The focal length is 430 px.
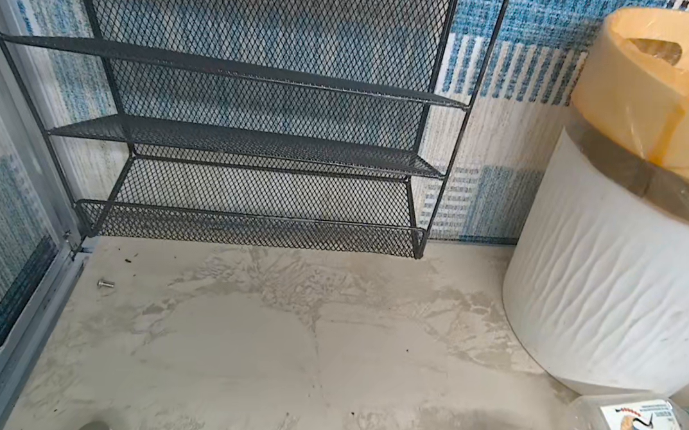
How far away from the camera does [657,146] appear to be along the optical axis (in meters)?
0.28

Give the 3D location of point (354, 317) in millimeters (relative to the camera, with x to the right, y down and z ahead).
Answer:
(12, 108, 481)

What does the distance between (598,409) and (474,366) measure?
0.12m

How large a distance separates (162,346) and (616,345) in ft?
1.42

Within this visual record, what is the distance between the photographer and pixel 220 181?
20.93 inches

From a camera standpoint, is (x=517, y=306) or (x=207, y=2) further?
(x=517, y=306)

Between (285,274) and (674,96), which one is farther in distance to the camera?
(285,274)

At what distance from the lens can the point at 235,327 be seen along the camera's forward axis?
18.05 inches

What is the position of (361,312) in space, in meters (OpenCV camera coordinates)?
(0.021, 0.105, 0.485)

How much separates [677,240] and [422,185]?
1.007ft

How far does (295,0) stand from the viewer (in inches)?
16.73

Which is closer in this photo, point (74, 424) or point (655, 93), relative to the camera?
point (655, 93)

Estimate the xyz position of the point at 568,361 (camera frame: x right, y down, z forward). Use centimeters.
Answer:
(23.0, 14.0, 41.6)

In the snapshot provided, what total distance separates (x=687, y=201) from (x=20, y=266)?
0.64 meters

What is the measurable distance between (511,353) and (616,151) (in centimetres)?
24.4

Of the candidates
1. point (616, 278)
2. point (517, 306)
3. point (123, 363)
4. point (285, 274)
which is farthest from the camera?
point (285, 274)

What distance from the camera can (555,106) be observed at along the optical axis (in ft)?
1.60

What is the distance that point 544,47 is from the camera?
44.8 cm

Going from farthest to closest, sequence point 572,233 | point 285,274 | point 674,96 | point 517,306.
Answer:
point 285,274
point 517,306
point 572,233
point 674,96

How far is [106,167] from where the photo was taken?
51.0 centimetres

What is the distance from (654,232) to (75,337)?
51.6 cm

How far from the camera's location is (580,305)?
1.246 feet

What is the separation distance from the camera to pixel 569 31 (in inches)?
17.16
